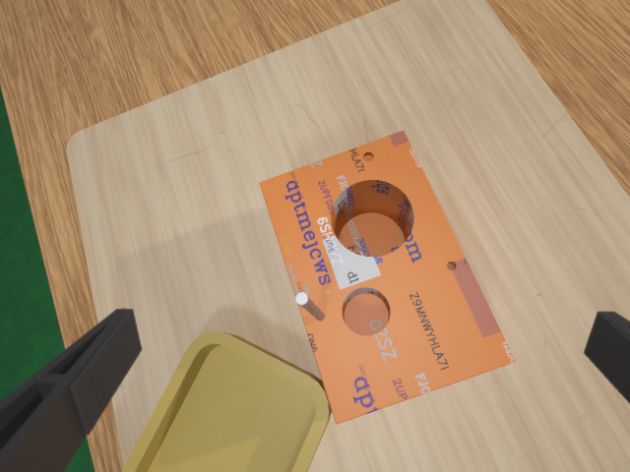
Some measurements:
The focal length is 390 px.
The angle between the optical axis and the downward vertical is 19°.
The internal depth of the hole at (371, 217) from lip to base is 2 inches.
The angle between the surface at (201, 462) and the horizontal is 0°.
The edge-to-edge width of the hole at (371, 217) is 2 inches.
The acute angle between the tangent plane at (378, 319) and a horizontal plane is 0°.
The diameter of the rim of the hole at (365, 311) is 1 inch.
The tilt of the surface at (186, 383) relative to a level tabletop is 88°.
